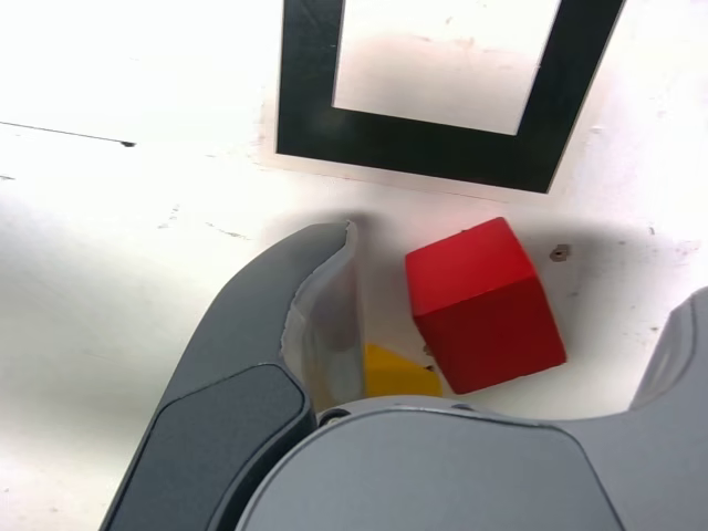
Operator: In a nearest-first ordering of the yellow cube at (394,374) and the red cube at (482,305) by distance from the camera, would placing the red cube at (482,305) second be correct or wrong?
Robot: wrong
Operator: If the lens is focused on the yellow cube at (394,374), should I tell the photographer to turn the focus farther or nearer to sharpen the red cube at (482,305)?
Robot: nearer
